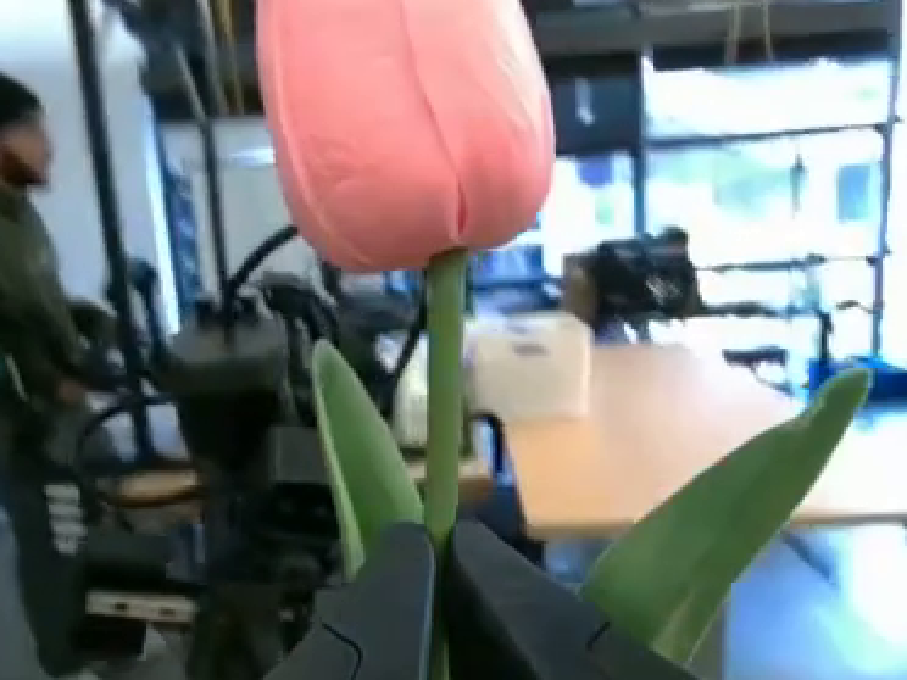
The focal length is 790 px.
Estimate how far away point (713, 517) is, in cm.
10.4
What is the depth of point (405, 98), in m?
0.09
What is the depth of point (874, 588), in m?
2.68
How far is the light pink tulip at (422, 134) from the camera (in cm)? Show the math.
Physical size ≈ 3.4 cm
Endpoints: (274, 134), (552, 134)
Apparent size = 552 − 274 = 278 px
Distance = focal length × physical size / apparent size = 790 × 3.4 / 278 = 9.7 cm
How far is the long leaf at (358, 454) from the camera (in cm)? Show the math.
Physical size ≈ 1.1 cm
Endpoints: (327, 460), (397, 447)
Apparent size = √((397 − 327)² + (460 − 447)²) = 71 px
Distance = focal length × physical size / apparent size = 790 × 1.1 / 71 = 12.2 cm
